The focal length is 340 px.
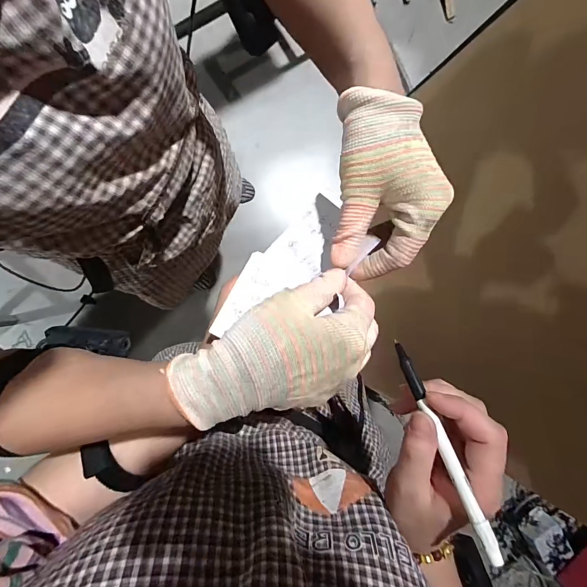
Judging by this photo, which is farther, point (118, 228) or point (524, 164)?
point (524, 164)

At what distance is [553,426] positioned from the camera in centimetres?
70.5

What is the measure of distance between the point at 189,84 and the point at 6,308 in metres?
1.34

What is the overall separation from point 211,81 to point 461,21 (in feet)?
3.57

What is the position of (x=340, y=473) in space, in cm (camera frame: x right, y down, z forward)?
(3.8, 14.6, 27.7)

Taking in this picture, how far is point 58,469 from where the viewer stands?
30.2 centimetres

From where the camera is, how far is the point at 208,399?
196 millimetres

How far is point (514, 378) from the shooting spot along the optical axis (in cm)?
78.7

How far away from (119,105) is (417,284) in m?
0.92

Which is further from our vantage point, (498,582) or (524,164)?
(498,582)

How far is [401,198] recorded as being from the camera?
230 mm

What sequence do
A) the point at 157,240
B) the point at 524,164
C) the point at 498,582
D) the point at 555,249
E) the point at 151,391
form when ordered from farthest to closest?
the point at 498,582 → the point at 524,164 → the point at 555,249 → the point at 157,240 → the point at 151,391

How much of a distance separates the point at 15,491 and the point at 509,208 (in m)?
0.90

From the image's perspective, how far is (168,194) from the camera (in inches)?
16.09

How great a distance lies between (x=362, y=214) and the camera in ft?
0.81

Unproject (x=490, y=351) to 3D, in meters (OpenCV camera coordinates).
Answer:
(0.485, 0.142, 0.842)

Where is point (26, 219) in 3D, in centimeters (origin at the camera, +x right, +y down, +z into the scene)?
(-22.0, -6.1, 28.3)

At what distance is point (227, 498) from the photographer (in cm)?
22.0

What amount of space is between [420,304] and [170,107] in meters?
0.90

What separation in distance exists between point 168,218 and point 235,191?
15.17 inches

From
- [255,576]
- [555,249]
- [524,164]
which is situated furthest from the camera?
[524,164]

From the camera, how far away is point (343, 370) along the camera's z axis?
219mm
